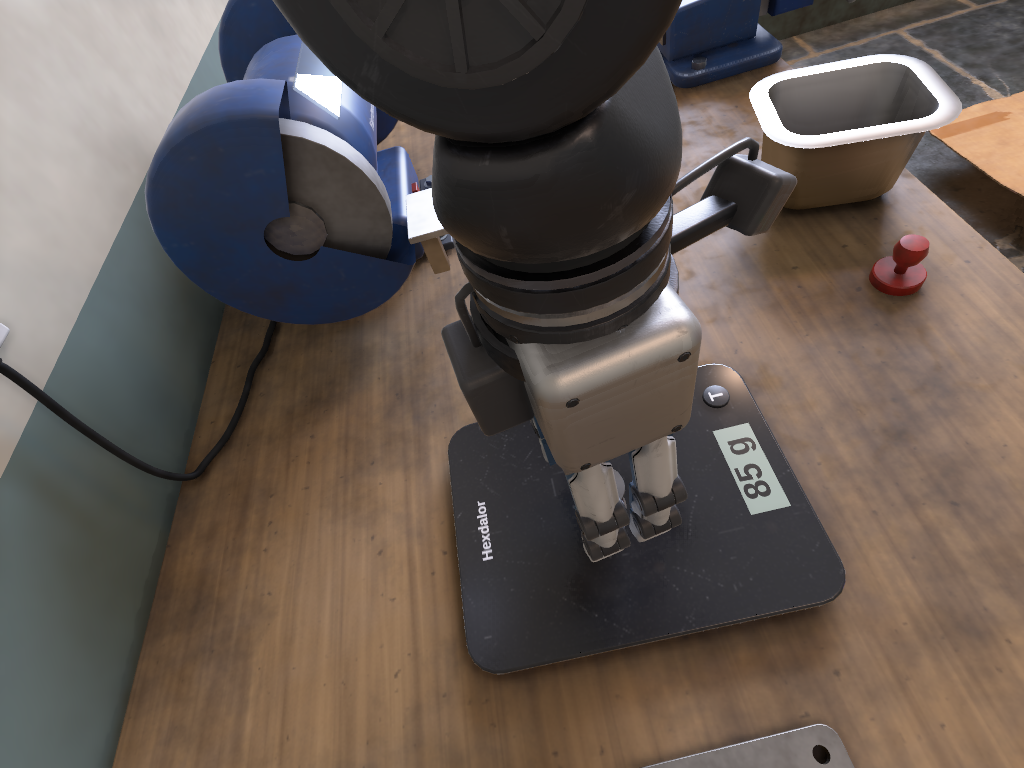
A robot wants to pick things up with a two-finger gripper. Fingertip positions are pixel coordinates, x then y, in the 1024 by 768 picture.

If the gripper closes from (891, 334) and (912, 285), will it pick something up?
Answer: No

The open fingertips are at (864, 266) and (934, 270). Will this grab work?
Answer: Yes

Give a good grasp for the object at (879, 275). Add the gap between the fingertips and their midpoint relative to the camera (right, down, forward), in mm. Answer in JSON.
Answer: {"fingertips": [[867, 264], [932, 281]], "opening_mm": 44, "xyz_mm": [299, -86, 402]}

